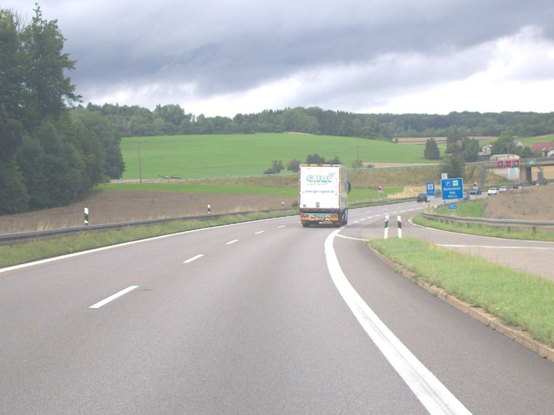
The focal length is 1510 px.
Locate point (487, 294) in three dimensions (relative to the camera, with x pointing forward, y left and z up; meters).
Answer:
(21.78, -3.03, -1.25)

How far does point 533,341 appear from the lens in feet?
54.1

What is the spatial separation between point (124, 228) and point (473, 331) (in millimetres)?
40189

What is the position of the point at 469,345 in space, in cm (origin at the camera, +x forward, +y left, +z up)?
(1660, -211, -151)

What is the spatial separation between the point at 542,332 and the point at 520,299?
3.66 meters

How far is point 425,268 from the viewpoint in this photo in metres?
32.0

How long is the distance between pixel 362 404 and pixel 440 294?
14.2 meters

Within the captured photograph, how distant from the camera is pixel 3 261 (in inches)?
1389

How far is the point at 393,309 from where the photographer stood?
22.2 meters

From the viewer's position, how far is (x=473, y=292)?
22881mm

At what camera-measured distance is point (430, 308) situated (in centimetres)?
2239

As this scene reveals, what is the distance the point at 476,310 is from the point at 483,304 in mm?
281

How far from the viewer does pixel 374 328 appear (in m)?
18.7

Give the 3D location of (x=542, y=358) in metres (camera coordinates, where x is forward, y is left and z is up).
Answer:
(14.99, -2.64, -1.49)

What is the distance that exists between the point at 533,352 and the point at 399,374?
2.48m

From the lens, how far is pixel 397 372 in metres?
14.0

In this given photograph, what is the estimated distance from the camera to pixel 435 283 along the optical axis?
90.7 ft

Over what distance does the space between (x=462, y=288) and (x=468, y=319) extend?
383 cm
